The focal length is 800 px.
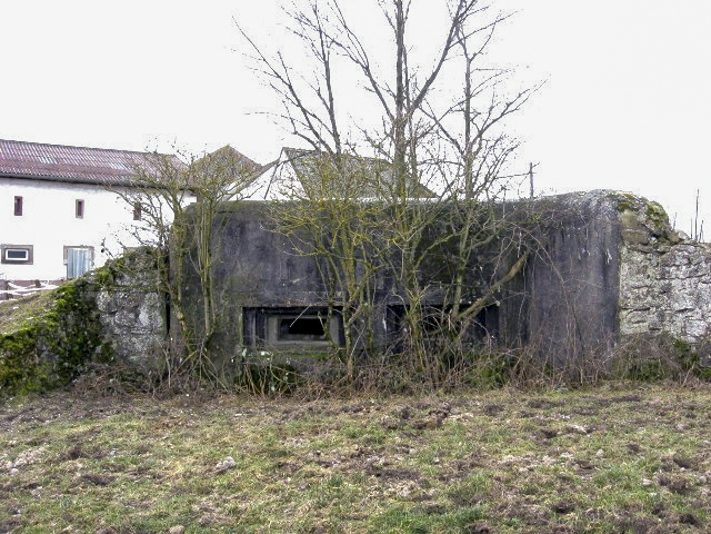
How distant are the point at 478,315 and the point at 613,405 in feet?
8.25

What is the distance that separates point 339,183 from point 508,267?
2.28 metres

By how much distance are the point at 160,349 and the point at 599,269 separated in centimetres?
495

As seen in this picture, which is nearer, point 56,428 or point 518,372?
point 56,428

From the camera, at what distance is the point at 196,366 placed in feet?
29.0

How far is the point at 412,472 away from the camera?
4938mm

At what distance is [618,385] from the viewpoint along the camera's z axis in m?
7.84

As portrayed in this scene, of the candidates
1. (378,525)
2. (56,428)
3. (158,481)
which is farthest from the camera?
(56,428)

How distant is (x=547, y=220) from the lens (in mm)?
8836

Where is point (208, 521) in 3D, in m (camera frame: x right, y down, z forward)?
(-0.79, 1.36, 4.25)

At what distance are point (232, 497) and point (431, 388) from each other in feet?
12.0

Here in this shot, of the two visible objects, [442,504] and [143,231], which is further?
[143,231]

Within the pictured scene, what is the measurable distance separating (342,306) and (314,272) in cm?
56

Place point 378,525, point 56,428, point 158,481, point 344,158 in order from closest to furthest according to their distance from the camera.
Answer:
point 378,525 < point 158,481 < point 56,428 < point 344,158

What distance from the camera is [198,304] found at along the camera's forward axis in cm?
925

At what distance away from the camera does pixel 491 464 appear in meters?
5.03

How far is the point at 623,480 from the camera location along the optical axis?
15.1ft

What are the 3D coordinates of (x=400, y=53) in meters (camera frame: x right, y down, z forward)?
(0.94, -4.46, 16.69)

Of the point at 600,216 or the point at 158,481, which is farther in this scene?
the point at 600,216

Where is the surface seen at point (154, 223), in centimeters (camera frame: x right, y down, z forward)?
(-233, -51, 926)

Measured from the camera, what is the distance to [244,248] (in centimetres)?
922

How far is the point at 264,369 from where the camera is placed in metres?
8.96

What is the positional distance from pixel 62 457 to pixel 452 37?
14289mm
